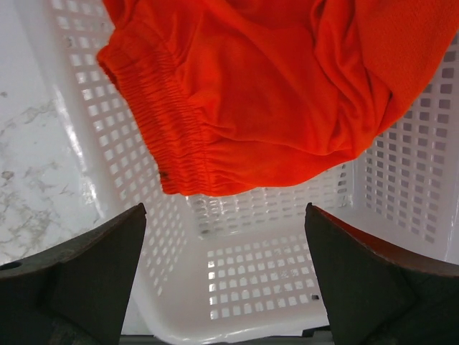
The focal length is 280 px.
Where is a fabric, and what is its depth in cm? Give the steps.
Location: (249, 93)
Edges: (125, 97), (414, 97)
Size in the image = 414 − 125 = 289 px
Real size ≈ 20.8 cm
Depth = focal length × real size / size in the image = 280 × 20.8 / 289 = 20.2 cm
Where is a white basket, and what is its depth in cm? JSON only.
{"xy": [209, 285], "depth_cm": 27.3}
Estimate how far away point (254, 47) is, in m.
0.193
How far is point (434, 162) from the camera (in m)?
0.215
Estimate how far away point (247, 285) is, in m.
0.272
